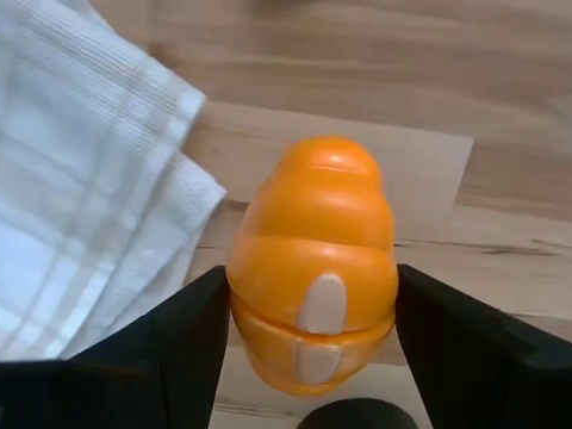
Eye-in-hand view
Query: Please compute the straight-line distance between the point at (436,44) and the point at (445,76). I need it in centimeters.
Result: Around 1.4cm.
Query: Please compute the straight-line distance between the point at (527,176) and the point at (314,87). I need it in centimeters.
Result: Around 10.8cm.
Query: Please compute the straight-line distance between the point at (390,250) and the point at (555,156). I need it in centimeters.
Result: Around 13.3cm.
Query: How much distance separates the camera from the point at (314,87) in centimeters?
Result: Around 16.6cm.
